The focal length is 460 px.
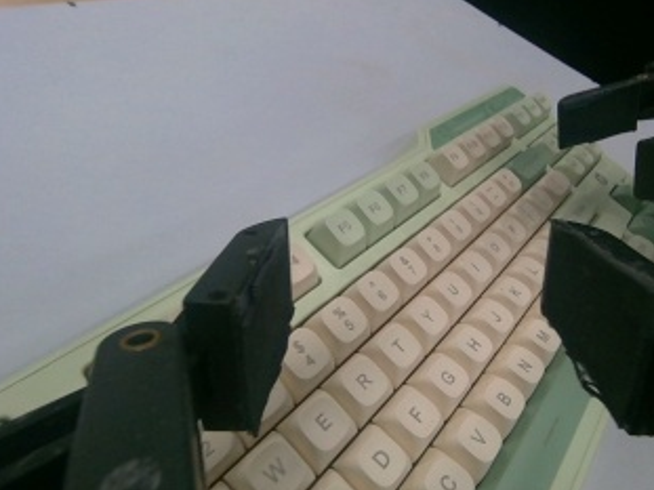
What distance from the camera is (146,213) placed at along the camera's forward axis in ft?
0.684

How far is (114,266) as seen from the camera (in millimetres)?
188

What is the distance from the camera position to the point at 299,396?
136mm

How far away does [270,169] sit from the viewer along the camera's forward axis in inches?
9.71

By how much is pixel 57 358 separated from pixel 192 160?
130 mm

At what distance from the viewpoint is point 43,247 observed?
0.186 m

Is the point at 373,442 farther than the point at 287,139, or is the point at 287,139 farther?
the point at 287,139

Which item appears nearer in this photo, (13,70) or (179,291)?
(179,291)

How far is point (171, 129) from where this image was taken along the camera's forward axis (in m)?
0.249

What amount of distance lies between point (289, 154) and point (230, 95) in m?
0.059

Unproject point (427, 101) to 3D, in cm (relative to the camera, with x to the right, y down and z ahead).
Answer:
(7.6, -10.7, 33.6)

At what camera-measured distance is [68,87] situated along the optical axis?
9.92 inches

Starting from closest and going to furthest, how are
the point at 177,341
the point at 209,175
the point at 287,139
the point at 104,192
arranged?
1. the point at 177,341
2. the point at 104,192
3. the point at 209,175
4. the point at 287,139

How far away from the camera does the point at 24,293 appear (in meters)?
0.173

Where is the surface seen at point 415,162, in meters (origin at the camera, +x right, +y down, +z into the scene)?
(0.044, -0.040, 0.222)

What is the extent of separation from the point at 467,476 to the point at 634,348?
8.1 cm

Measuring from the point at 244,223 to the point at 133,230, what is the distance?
47 millimetres

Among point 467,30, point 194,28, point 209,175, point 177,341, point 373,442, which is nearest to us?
point 177,341

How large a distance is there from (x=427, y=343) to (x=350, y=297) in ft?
0.107

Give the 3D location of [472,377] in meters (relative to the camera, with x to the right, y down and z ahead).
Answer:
(0.051, 0.046, 0.155)

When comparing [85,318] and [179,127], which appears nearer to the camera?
[85,318]

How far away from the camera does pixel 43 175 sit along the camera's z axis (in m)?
0.209

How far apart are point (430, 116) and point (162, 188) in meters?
0.193
